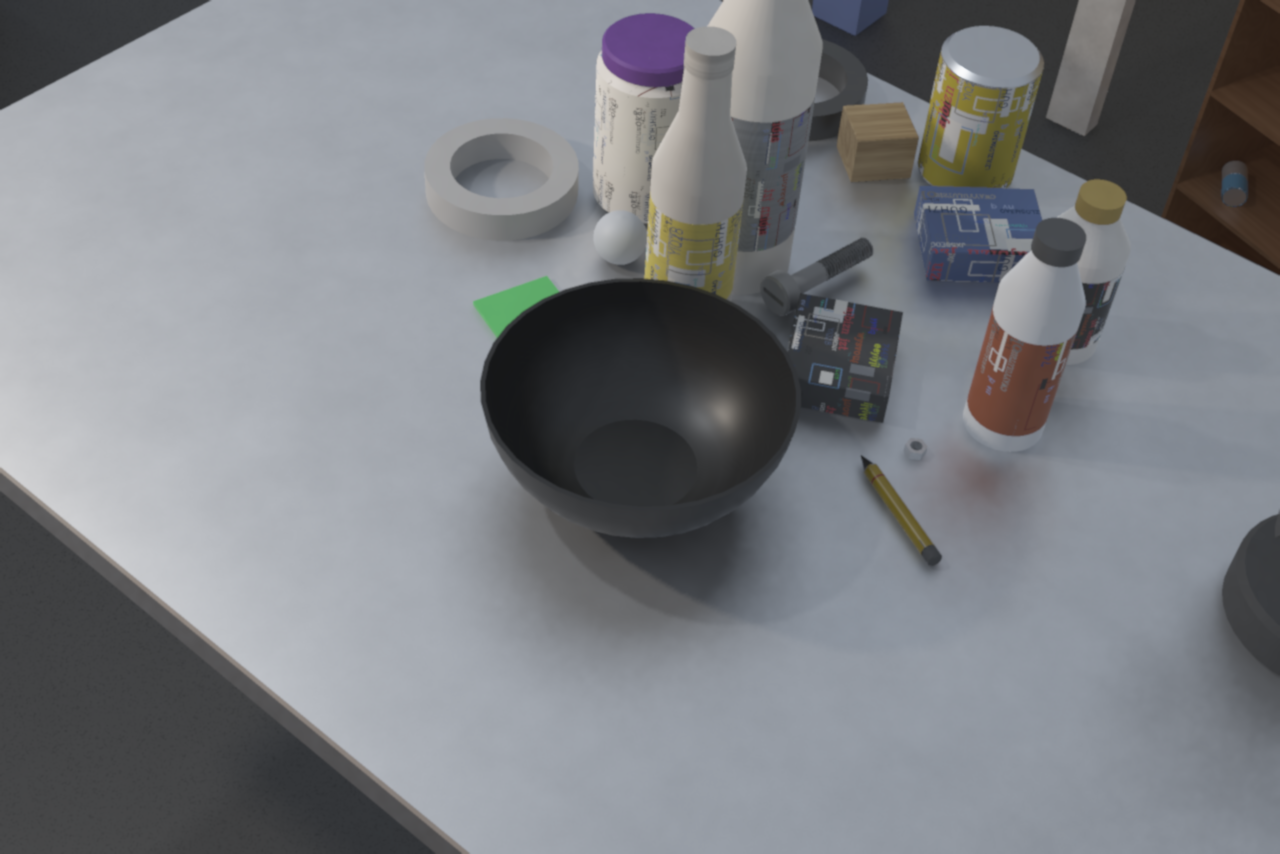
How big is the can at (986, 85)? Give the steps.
Physical size ≈ 11.7 cm
Endpoints: (964, 186), (999, 28)
Size in pixels = √((999 - 964)² + (186 - 28)²) = 162 px
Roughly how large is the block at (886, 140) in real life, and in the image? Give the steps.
Physical size ≈ 6.3 cm
Endpoints: (837, 144), (918, 139)
Size in pixels = √((918 - 837)² + (144 - 139)²) = 81 px
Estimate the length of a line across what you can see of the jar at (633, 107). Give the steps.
Physical size ≈ 14.3 cm
Endpoints: (613, 210), (652, 13)
Size in pixels = √((652 - 613)² + (210 - 13)²) = 201 px
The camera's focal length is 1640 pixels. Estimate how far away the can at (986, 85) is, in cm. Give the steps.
Depth = focal length · physical size / size in pixels = 1640 · 11.7 / 162 = 118.4 cm
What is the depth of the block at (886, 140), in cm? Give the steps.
Depth = focal length · physical size / size in pixels = 1640 · 6.3 / 81 = 127.6 cm
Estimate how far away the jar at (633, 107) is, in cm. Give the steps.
Depth = focal length · physical size / size in pixels = 1640 · 14.3 / 201 = 116.7 cm
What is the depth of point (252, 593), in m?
0.963
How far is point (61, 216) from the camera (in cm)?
118.0
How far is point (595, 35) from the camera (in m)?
1.364
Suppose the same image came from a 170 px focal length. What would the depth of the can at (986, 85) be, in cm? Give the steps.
Depth = focal length · physical size / size in pixels = 170 · 11.7 / 162 = 12.3 cm
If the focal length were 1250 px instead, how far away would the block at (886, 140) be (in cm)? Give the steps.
Depth = focal length · physical size / size in pixels = 1250 · 6.3 / 81 = 97.2 cm
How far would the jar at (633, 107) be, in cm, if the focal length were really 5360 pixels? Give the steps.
Depth = focal length · physical size / size in pixels = 5360 · 14.3 / 201 = 381.3 cm
